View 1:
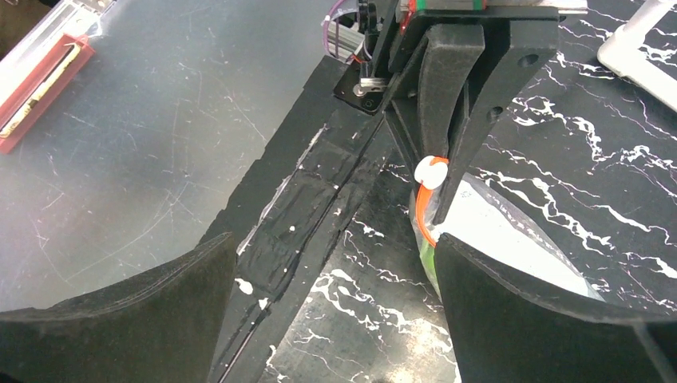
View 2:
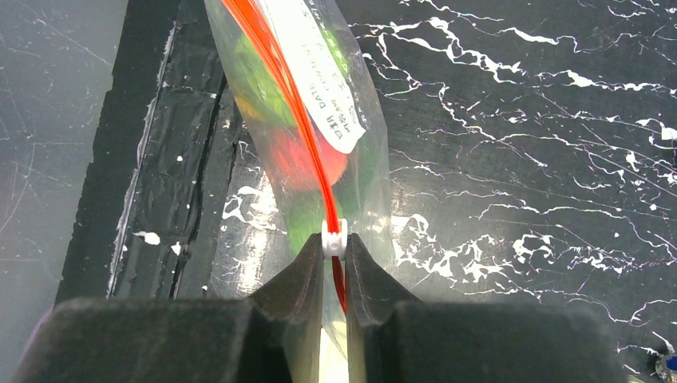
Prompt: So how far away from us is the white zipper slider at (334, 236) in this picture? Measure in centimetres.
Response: 13.1

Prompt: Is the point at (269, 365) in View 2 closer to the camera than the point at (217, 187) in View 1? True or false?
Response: True.

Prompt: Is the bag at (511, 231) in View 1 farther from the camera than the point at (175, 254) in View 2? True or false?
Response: False.

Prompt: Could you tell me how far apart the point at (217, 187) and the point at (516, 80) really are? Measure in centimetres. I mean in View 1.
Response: 39.6

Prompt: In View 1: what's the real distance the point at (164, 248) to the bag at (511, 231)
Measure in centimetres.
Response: 40.5

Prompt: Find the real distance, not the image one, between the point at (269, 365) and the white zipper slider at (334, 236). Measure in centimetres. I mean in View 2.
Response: 9.1

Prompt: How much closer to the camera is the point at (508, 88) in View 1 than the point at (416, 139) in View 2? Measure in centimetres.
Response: 21.2

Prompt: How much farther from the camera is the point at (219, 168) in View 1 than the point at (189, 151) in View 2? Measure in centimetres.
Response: 9.6

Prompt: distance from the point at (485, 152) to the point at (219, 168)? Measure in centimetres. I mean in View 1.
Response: 35.5

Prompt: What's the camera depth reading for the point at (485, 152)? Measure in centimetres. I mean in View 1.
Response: 45.0

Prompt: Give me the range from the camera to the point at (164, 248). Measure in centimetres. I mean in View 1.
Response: 44.4

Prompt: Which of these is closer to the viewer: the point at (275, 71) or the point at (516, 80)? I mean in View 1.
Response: point at (516, 80)

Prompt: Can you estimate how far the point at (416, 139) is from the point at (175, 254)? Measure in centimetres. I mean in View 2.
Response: 28.7

